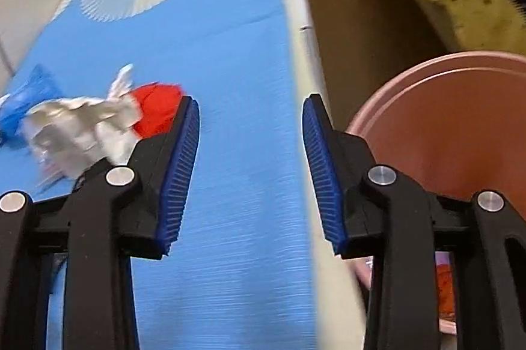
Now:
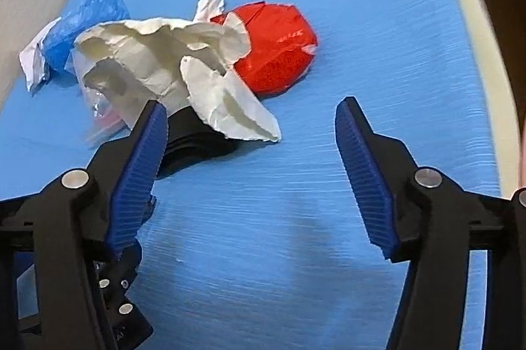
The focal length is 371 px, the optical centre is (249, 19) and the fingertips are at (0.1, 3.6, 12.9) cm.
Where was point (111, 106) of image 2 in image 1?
[53, 160]
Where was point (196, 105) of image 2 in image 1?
[108, 155]
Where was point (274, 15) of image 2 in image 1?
[162, 92]
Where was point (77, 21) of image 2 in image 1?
[22, 98]
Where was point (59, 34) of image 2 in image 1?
[9, 108]
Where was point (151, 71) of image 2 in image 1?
[79, 133]
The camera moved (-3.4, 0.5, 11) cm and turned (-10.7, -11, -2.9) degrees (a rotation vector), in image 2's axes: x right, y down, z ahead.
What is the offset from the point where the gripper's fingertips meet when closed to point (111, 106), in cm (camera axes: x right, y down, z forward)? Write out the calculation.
Match in image 1: (53, 160)
Lens distortion: too large to triangulate
Estimated depth ≈ 26.1 cm
Right of the camera ≈ -10.5 cm
Down from the camera ≈ 6.6 cm
From the fingertips = (right, down, depth) - fingertips = (-10.5, 6.6, 26.1) - (0.1, 3.6, 12.9) = (-10.6, 3.0, 13.2) cm
Would closing now pinch that exact spot? no
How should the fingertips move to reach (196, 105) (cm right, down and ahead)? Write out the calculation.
Match in image 1: (108, 155)
Lens distortion: too large to triangulate
Estimated depth ≈ 18.1 cm
Right of the camera ≈ -2.7 cm
Down from the camera ≈ 4.3 cm
From the fingertips = (right, down, depth) - fingertips = (-2.7, 4.3, 18.1) - (0.1, 3.6, 12.9) = (-2.8, 0.7, 5.2) cm
Would closing now pinch that exact spot? no
